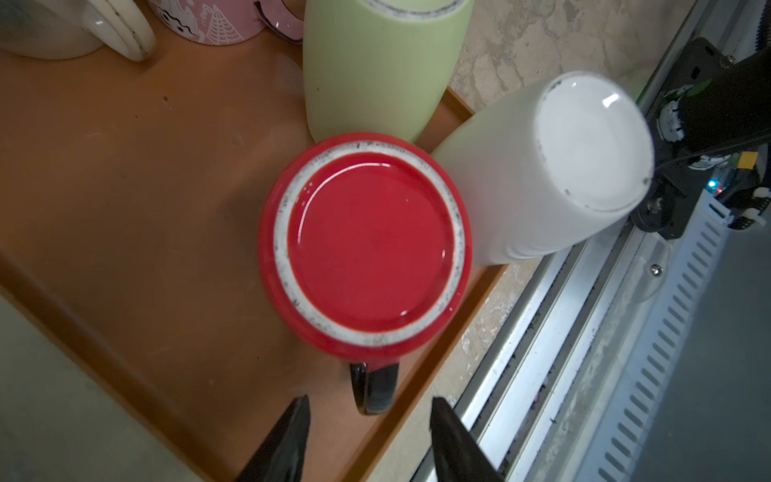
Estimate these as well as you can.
Question: Which way, right or left in the image, would the pink patterned mug seen at (x=213, y=22) be shoved if the red mug seen at (x=365, y=245) were pushed straight into it?
(A) left
(B) right
Answer: A

Question: Would moving the pink patterned mug seen at (x=213, y=22) leftward in the camera view bring it horizontally closer to the red mug seen at (x=365, y=245)?
(A) no
(B) yes
Answer: A

